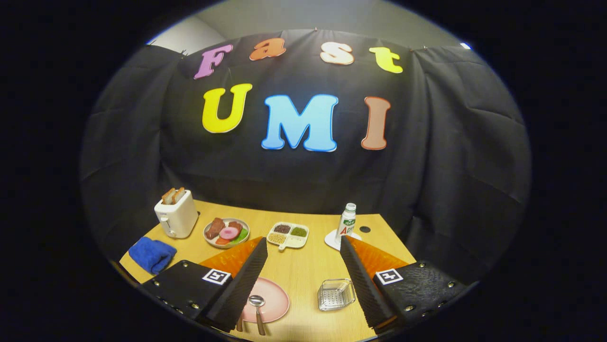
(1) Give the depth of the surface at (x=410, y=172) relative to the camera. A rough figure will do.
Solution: The camera is 62 centimeters from the surface at (x=410, y=172).
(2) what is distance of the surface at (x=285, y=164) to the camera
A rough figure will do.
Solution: It's roughly 61 centimeters from the lens.
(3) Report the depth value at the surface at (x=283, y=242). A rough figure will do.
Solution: I'd estimate 45 centimeters.
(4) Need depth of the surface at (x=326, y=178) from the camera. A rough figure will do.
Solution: 63 centimeters, roughly.
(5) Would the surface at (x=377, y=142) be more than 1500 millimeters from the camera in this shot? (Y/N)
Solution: N.
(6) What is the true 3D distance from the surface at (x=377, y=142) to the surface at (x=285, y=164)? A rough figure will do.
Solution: Roughly 40 centimeters.
